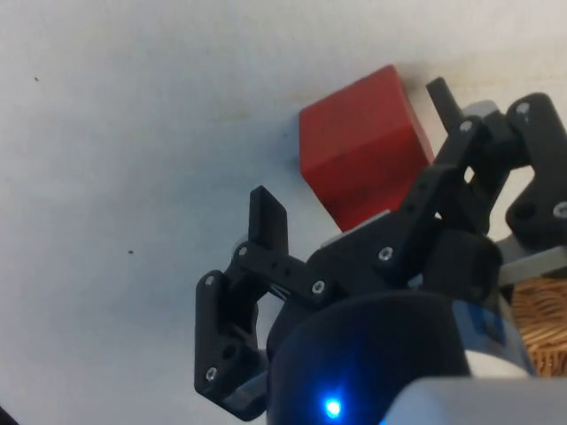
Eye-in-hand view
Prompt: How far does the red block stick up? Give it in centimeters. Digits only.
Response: 5.4

